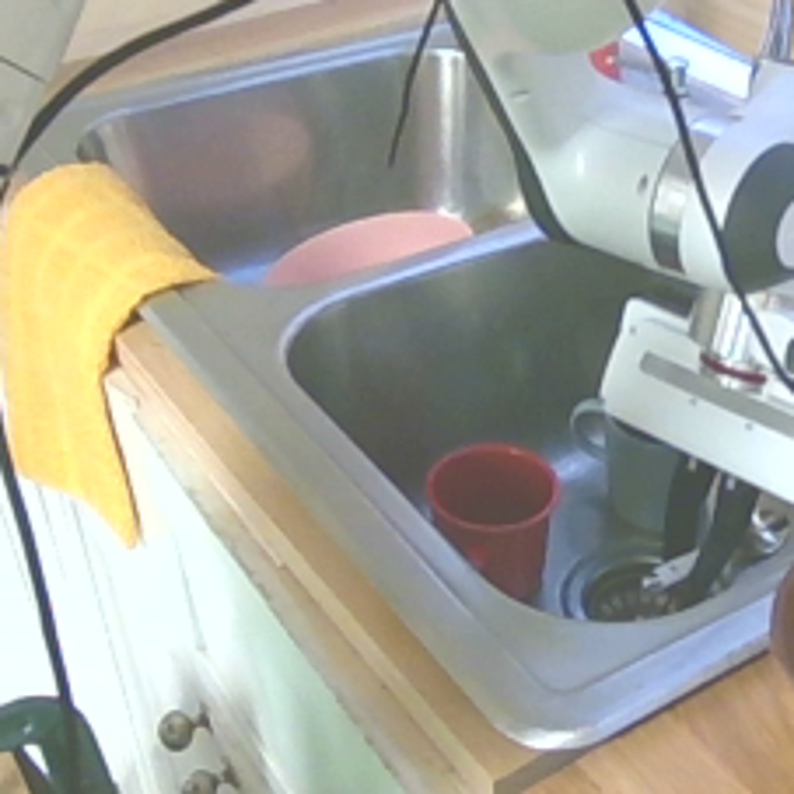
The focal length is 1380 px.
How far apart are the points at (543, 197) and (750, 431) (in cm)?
19.9
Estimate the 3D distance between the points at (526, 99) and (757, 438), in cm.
26.6
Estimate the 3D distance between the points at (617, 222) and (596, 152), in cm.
4.0
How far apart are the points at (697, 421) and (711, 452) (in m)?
0.022
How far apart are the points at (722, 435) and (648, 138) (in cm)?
21.3
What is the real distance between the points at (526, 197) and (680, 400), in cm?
18.1
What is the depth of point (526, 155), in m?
0.770
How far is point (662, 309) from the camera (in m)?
0.916
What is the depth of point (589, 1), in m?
0.552
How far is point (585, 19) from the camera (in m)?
0.562
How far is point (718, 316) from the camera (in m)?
0.837
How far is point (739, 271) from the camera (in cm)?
73.6
